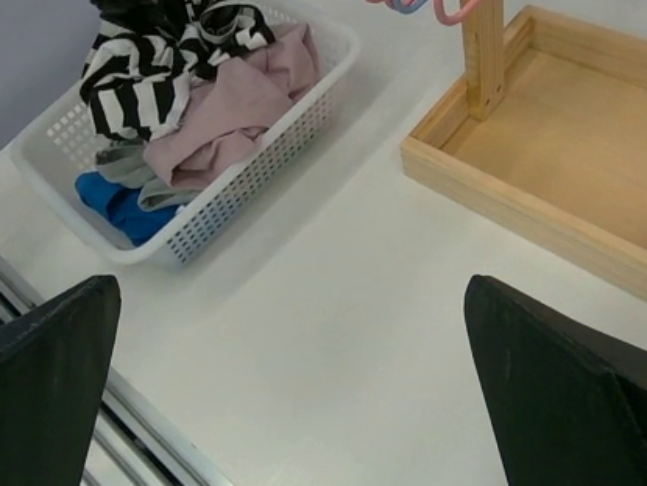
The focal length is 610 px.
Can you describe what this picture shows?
A gripper's two dark fingers are seen above a table that holds a laundry basket of clothes and part of a wooden stand with a shallow base.
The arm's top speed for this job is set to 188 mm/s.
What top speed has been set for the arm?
188 mm/s
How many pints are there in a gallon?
There are 8 pints in a gallon.
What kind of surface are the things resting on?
They are resting on a smooth white surface.
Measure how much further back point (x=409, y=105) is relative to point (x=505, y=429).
0.580 metres farther.
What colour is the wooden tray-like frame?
It is a light, natural wood colour.
